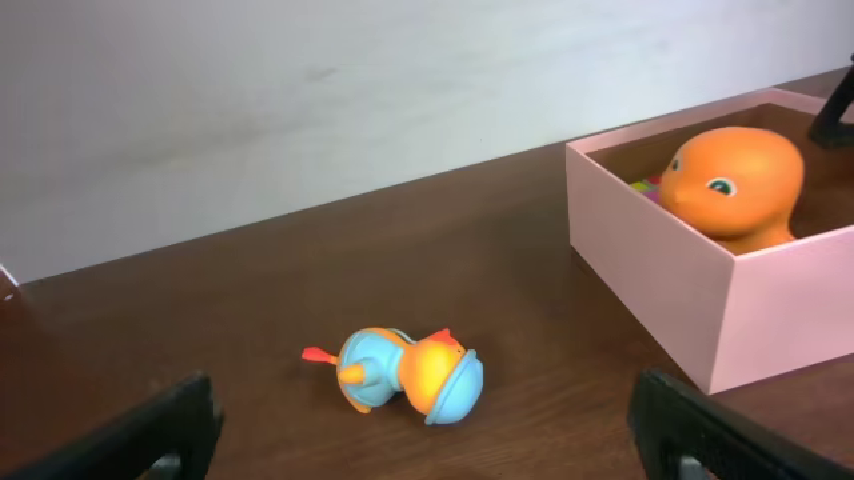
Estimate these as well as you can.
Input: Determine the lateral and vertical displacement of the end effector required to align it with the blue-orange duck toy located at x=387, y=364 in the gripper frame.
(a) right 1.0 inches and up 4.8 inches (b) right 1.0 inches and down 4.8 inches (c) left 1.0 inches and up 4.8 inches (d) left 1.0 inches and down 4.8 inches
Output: d
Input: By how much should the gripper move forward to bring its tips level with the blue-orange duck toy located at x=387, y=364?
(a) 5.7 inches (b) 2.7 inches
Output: a
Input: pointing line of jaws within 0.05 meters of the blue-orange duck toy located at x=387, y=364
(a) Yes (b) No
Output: b
